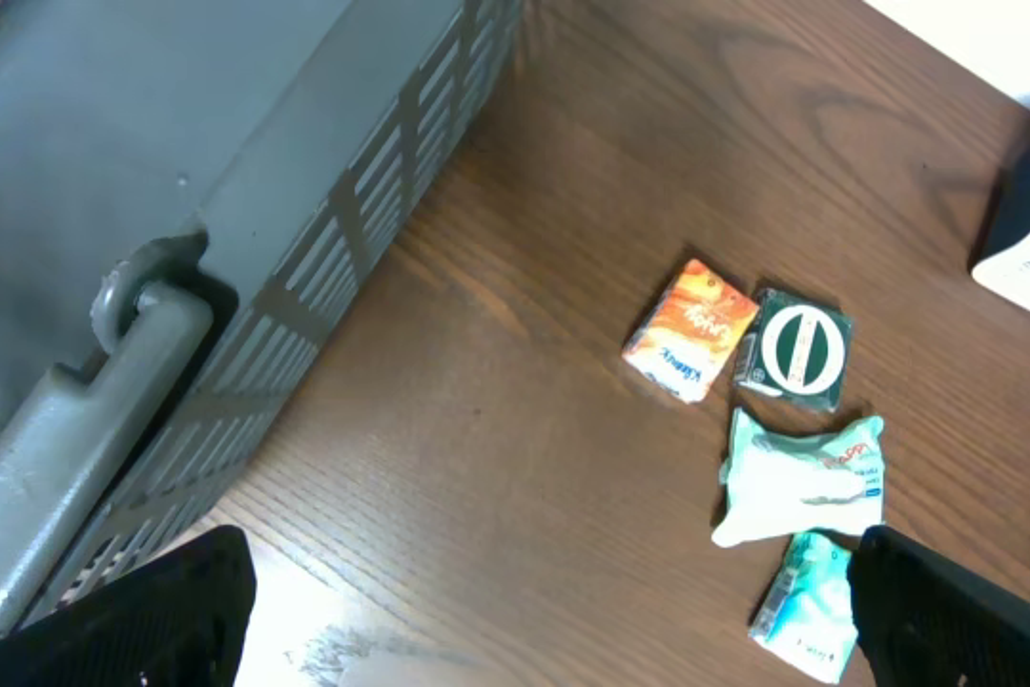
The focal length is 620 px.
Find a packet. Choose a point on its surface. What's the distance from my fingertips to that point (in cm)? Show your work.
Where the fingertips would meet: pixel (540, 563), depth ~ 9.5 cm
Packet: pixel (802, 483), depth ~ 36.6 cm
Ahead = object depth - fingertip depth = 36.6 - 9.5 = 27.1 cm
Right of the fingertips ~ 15.2 cm
Down from the fingertips ~ 4.9 cm
Distance = sqrt(ahead**2 + right**2 + down**2) = sqrt(27.1**2 + 15.2**2 + 4.9**2) = 31.5 cm
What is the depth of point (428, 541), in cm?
36.0
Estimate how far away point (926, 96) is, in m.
0.458
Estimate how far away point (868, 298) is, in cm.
42.8
